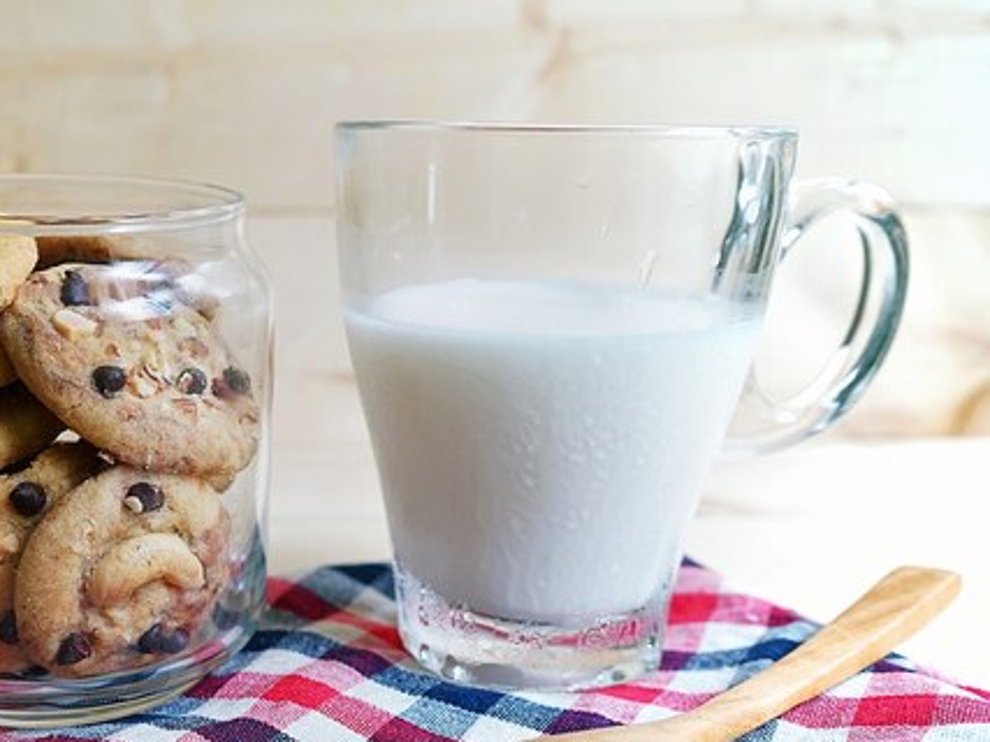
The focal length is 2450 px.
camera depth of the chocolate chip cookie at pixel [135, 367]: 44.9 centimeters
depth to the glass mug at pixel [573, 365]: 46.0 centimeters
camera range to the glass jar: 45.2 centimeters
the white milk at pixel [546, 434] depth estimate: 47.0 centimeters
